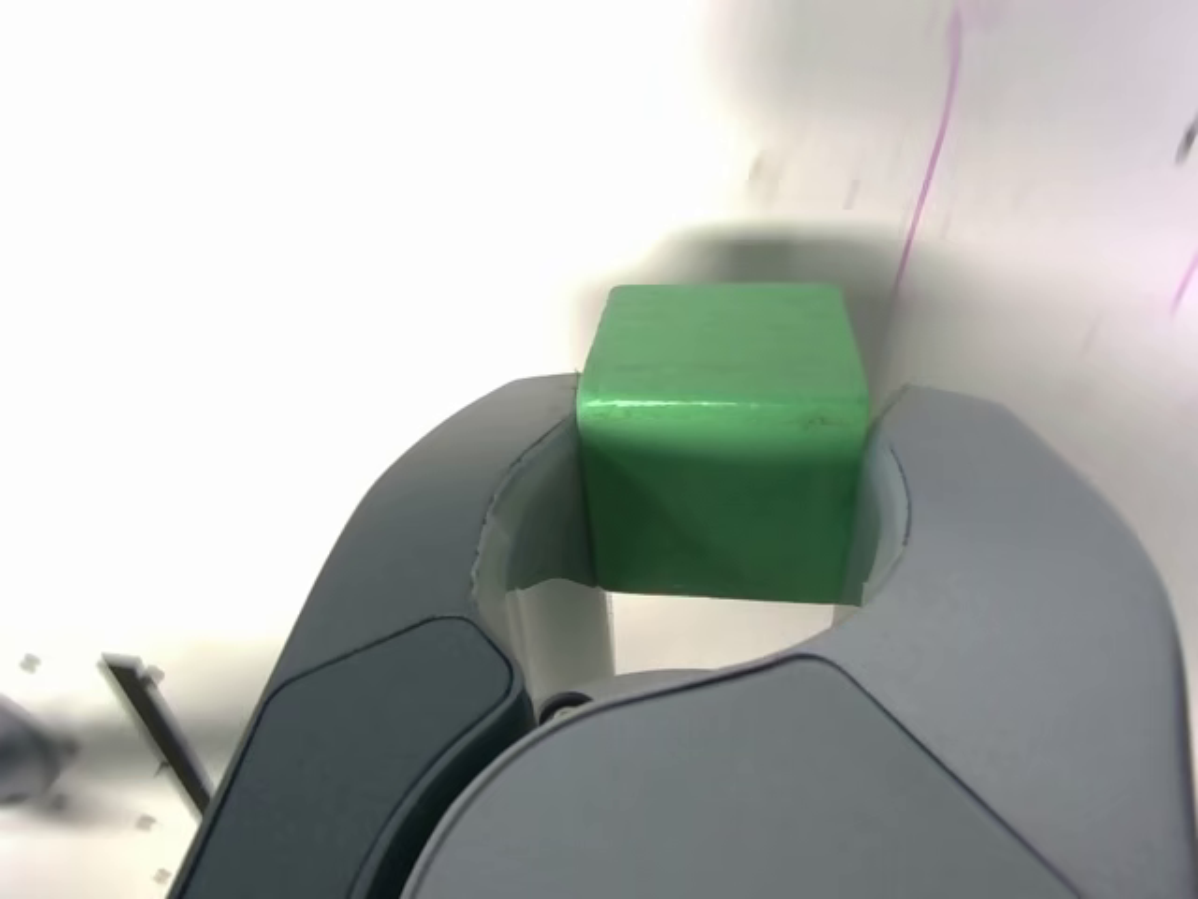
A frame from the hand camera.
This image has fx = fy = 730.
Operator: Not the length, the width: how wide is the green cube in metres? Round it. Use a full sentence.
Robot: A gripper closing on the green cube needs an opening of about 0.04 metres.
